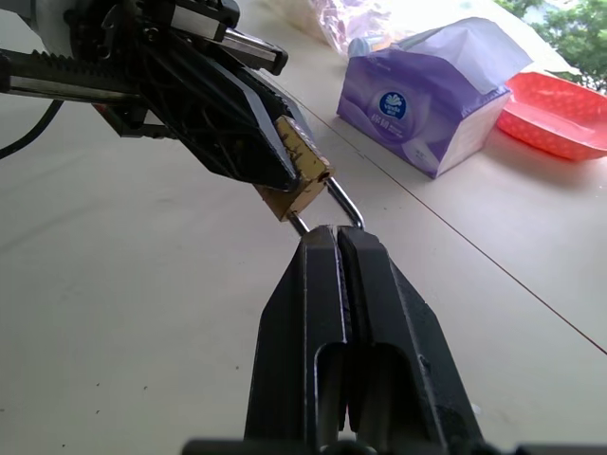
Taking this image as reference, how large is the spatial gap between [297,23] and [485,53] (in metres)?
0.280

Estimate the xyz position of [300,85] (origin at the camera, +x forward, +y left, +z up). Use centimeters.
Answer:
(41.5, -0.1, 15.8)

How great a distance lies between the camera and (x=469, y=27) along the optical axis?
0.958 feet

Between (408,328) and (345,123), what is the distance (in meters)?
0.338

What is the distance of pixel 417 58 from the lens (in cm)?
30.5

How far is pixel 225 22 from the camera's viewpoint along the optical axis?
14.7cm

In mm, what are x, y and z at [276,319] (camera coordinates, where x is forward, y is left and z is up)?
(67, 4, -17)

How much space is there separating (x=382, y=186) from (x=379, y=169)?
0.074 feet

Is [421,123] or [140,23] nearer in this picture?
[140,23]

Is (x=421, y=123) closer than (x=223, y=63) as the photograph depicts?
No

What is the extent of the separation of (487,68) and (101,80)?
292mm

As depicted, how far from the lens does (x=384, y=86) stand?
32.3cm

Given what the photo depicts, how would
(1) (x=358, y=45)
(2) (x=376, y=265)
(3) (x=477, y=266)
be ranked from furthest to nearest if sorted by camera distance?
(1) (x=358, y=45)
(3) (x=477, y=266)
(2) (x=376, y=265)

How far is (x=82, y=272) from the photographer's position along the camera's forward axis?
0.715 feet

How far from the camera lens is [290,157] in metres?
0.120

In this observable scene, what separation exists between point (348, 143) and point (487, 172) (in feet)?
0.422

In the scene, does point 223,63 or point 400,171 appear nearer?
point 223,63

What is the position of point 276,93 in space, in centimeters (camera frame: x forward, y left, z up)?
(14.1, 0.9, 5.1)

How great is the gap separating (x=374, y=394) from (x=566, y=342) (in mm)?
223

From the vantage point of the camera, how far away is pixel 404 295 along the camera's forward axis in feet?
0.224

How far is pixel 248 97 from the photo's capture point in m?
0.117

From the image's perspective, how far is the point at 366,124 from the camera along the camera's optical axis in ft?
1.167

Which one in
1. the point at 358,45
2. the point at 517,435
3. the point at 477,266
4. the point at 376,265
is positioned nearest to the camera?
the point at 376,265
